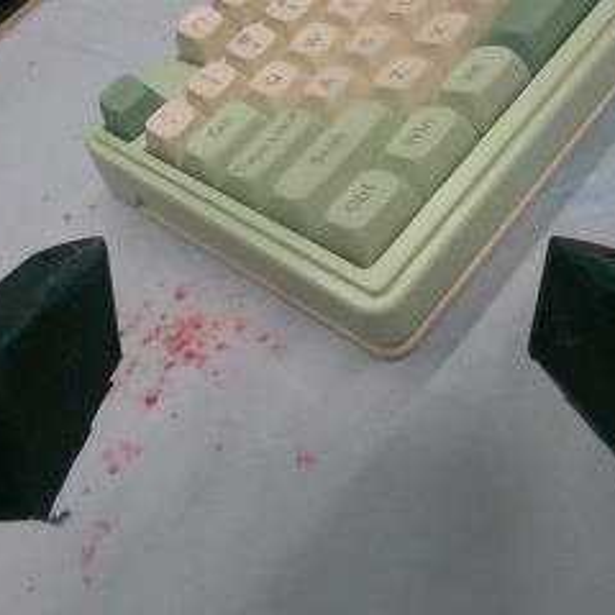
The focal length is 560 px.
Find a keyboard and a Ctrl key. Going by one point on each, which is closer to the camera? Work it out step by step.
Keyboard: pixel (339, 139), depth ≈ 14.4 cm
Ctrl key: pixel (129, 101), depth ≈ 18.2 cm
Comparison: 14.4 < 18.2
Answer: keyboard
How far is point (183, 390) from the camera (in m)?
0.16
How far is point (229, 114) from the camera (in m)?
0.17
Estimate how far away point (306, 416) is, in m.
0.14
